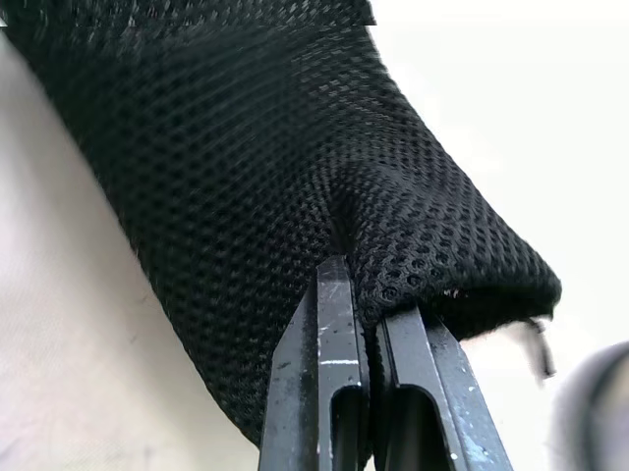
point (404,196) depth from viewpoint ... 3.8 inches
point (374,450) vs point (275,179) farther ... Point (275,179)
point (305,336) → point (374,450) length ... 0.9 inches
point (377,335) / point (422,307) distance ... 0.4 inches
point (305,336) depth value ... 2.6 inches
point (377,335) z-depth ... 2.6 inches
